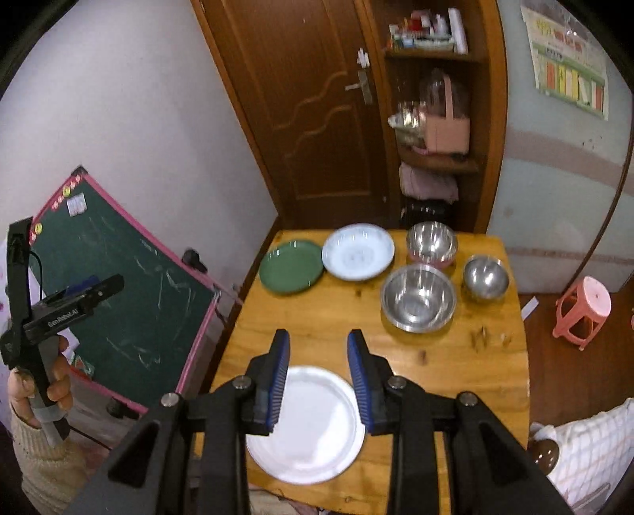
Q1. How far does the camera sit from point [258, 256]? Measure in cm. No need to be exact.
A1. Around 160 cm.

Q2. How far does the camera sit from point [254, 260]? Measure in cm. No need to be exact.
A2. Around 158 cm.

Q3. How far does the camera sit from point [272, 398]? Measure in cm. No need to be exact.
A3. Around 7 cm.

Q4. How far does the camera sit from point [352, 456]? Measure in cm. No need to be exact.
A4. Around 31 cm.

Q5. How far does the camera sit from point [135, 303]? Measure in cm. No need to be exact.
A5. Around 56 cm.

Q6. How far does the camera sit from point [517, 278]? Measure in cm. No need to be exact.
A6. Around 94 cm.

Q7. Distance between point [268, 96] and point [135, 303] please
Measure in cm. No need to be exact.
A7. I get 128 cm.

